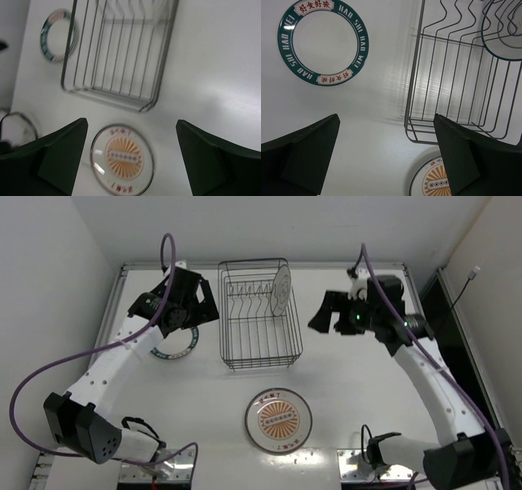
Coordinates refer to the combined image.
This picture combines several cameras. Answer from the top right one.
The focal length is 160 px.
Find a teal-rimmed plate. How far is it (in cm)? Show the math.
Location: (322, 40)
Edges: (277, 43), (368, 43)
Apparent size = 368 - 277 = 91 px
Real size ≈ 18.2 cm
Depth = focal length × real size / apparent size = 160 × 18.2 / 91 = 32.0 cm
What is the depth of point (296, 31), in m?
0.33
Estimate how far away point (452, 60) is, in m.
0.39
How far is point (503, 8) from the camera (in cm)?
38.6
